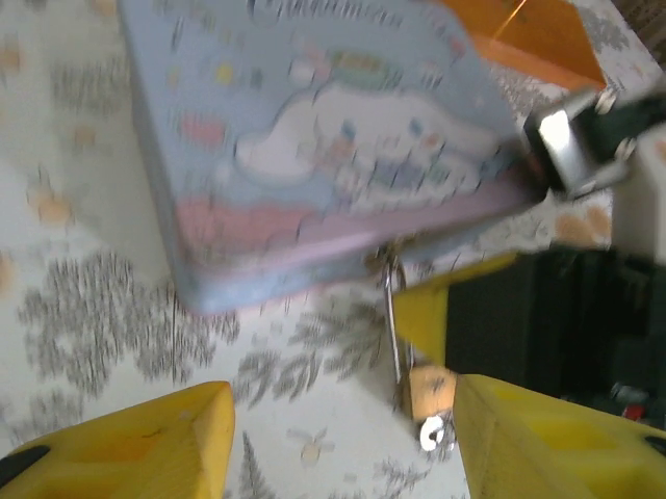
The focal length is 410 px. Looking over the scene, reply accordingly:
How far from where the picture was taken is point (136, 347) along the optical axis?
17.0 cm

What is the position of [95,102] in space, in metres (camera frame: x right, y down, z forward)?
(-0.125, -0.076, 0.207)

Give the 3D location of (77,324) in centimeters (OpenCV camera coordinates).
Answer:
(-10.6, 3.1, 16.5)

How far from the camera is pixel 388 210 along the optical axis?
152 millimetres

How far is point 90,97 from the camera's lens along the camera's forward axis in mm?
207

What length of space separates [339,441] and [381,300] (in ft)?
0.244

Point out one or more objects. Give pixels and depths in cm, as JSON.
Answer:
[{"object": "worktop", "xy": [83, 312], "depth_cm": 16.7}, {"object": "padlock", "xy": [430, 389], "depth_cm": 19.4}, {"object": "tin", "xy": [312, 156], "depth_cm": 15.0}, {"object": "key", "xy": [433, 432], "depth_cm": 20.2}]

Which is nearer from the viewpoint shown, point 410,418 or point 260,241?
point 260,241

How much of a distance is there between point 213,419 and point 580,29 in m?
0.521

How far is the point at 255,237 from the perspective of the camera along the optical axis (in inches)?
5.06

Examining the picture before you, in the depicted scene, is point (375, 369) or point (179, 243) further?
point (375, 369)

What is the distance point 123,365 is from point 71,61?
0.162 metres

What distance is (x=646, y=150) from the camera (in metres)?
0.142

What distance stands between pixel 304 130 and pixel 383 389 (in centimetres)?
13.1

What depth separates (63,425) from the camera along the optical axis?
0.150 meters

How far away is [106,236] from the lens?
0.183 metres

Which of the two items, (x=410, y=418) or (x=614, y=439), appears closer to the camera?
(x=614, y=439)

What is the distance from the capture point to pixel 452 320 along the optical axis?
0.164m
